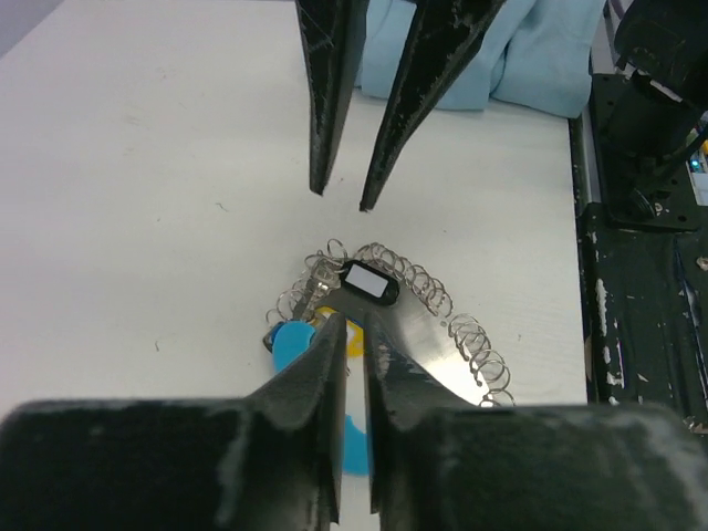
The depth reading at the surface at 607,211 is 13.8 inches.
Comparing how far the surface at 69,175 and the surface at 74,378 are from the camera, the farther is the surface at 69,175.
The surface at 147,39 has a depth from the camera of 22.1 inches.
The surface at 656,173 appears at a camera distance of 14.3 inches.
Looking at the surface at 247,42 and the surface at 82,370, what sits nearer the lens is the surface at 82,370.
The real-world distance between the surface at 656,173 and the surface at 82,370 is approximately 19.1 inches.
